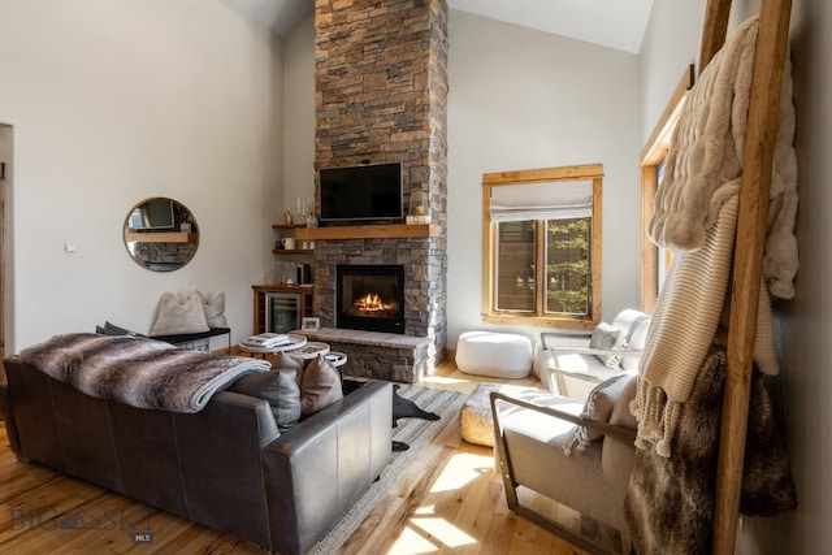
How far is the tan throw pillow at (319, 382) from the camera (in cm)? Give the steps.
Edge pixels: (319, 354), (319, 411)
True span ~ 26.9 cm
Span in pixels = 411 - 354 = 57 px
Focal length ~ 400 px
Distance = focal length * true span / span in pixels = 400 * 26.9 / 57 = 188.8 cm
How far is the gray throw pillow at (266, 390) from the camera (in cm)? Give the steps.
Edge pixels: (227, 389), (299, 389)
True span ~ 30.2 cm
Span in pixels = 299 - 227 = 72 px
Distance = focal length * true span / span in pixels = 400 * 30.2 / 72 = 167.8 cm
